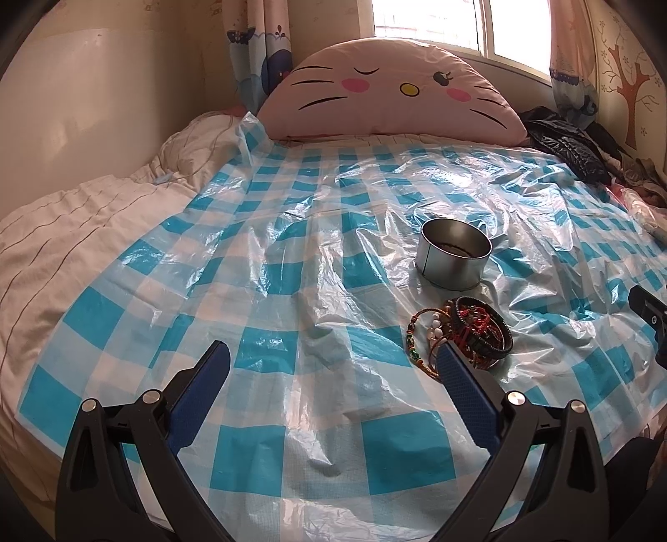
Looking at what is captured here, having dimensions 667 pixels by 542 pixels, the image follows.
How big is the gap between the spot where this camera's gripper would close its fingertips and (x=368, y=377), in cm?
7.5

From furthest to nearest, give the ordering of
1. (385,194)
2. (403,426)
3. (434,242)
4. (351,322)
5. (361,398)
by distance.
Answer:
(385,194) → (434,242) → (351,322) → (361,398) → (403,426)

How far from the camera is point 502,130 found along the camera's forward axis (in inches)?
28.32

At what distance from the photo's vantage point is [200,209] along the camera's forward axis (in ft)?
1.41

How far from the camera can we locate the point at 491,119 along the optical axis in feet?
2.34

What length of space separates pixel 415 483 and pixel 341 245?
0.29m

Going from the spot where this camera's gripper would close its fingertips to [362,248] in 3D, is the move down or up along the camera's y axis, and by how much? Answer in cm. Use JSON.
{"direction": "up", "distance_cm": 6.7}

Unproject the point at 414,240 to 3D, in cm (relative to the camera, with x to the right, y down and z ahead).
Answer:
(12.2, -4.6, 36.7)

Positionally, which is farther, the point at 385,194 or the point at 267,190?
the point at 267,190

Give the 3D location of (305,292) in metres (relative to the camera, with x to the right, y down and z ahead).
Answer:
(-0.029, 0.023, 0.287)

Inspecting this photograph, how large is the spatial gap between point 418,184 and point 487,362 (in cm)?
45.3

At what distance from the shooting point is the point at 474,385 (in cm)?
7.5

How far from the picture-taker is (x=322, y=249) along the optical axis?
0.34 meters

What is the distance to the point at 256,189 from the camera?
0.56 meters

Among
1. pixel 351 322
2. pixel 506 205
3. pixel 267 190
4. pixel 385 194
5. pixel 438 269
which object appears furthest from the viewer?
pixel 267 190

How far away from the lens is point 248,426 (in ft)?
0.52

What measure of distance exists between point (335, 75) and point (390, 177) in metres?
0.51

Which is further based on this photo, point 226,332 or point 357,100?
point 357,100

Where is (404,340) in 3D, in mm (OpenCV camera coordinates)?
(72, 67, 241)

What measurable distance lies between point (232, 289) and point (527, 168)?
0.84 meters

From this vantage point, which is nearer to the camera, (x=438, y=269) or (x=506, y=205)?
(x=438, y=269)

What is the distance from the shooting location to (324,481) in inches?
4.97

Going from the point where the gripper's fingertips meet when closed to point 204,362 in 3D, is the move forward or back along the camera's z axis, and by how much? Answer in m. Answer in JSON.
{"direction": "back", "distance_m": 0.043}

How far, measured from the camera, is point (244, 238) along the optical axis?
1.212 ft

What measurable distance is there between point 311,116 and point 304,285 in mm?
752

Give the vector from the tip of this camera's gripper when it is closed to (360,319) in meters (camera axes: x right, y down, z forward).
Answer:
(0.031, 0.015, 0.134)

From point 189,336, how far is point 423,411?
0.713 ft
